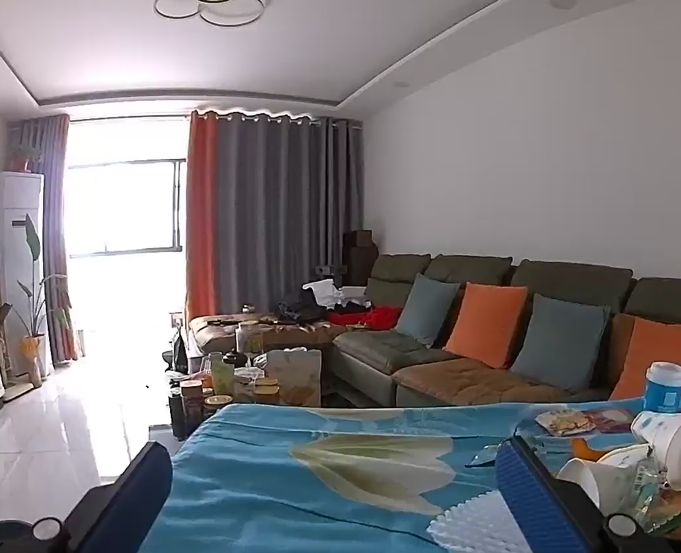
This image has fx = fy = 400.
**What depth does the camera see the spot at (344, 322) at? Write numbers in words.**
Two hundred seventy-eight centimetres

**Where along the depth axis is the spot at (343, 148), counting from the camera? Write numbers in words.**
Four hundred four centimetres

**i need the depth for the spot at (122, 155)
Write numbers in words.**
Three hundred thirty-four centimetres

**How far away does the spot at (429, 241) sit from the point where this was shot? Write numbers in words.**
Three hundred twelve centimetres

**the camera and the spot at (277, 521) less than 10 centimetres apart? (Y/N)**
N

